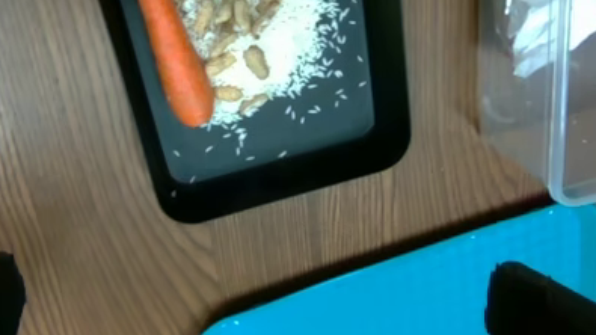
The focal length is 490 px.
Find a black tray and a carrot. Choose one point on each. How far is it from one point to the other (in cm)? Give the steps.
Black tray: pixel (296, 157), depth ≈ 38.7 cm
Carrot: pixel (186, 83), depth ≈ 32.4 cm
Gap in the image plane ≈ 9.5 cm
Depth gap = 38.7 − 32.4 = 6.3 cm
Total distance = √(gap in the image plane² + depth gap²) = √(9.5² + 6.3²) = 11.4 cm
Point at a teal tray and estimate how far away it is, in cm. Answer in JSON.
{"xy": [387, 322], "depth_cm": 46.6}
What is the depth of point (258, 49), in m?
0.34
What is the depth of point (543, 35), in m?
0.33
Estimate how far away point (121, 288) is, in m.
0.39
